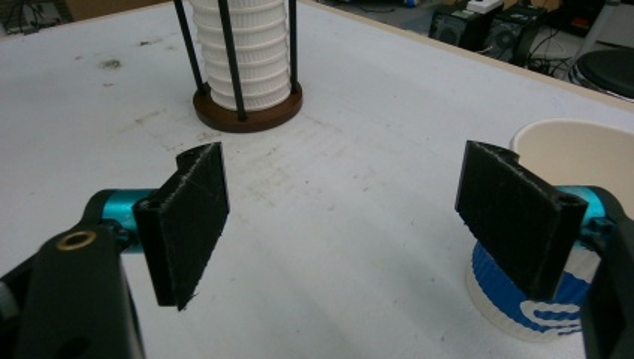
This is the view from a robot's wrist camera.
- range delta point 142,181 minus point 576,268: 5.5in
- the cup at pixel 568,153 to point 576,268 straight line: 2.9in
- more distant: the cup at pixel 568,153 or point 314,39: point 314,39
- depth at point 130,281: 7.4in
